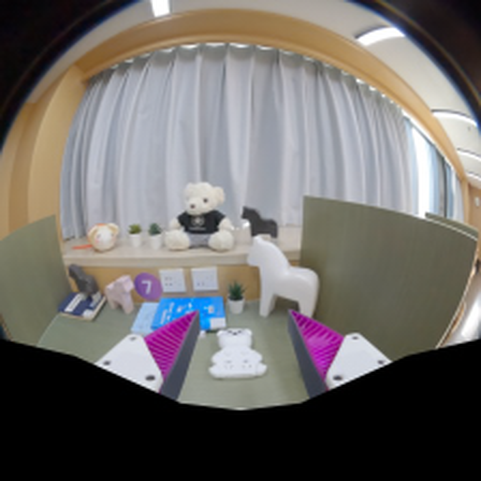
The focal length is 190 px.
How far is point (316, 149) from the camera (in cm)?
104.0
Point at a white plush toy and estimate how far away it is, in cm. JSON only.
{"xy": [200, 224], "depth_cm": 66.8}
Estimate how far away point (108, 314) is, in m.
0.535
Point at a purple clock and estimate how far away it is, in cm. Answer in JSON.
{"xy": [147, 286], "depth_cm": 62.0}
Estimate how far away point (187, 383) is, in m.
0.333
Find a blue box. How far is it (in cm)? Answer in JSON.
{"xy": [211, 310], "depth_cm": 58.9}
